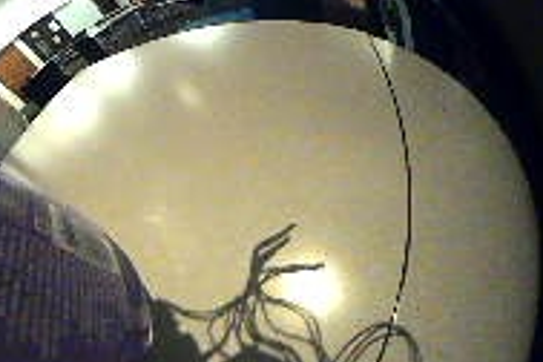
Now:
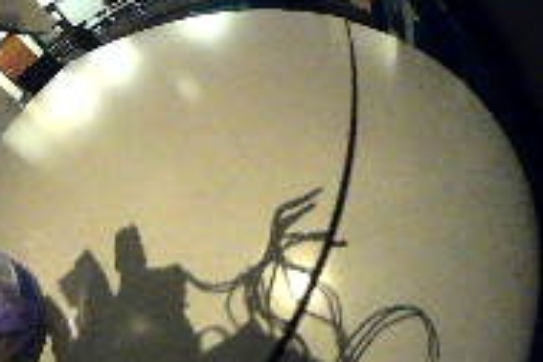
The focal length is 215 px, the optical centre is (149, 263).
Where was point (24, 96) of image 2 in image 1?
[29, 108]
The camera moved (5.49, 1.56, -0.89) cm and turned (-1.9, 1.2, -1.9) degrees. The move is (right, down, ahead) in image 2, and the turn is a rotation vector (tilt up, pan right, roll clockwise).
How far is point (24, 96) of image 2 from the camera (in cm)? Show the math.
In image 1: (29, 108)
Lens distortion: too large to triangulate
Depth by eye ≈ 301.4 cm
